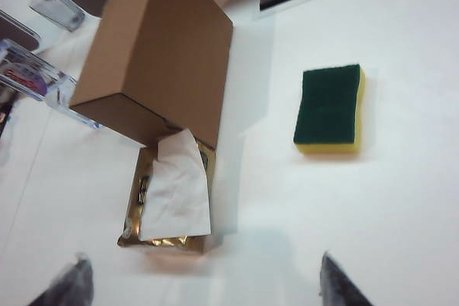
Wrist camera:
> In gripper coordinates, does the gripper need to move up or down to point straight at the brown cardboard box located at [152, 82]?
Move the gripper down.
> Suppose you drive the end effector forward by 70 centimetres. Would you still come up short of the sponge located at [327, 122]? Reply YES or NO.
NO
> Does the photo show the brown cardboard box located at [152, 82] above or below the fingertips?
In the photo, the brown cardboard box located at [152, 82] is above the fingertips.
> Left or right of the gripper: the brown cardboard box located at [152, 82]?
Left for the brown cardboard box located at [152, 82].
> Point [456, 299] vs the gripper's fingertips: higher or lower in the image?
Point [456, 299] is lower in the image.
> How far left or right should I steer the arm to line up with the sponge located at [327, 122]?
About 10.2 centimetres right.
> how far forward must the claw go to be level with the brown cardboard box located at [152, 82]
31.0 centimetres.
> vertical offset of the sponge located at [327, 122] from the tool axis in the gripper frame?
It's 12.6 centimetres down.
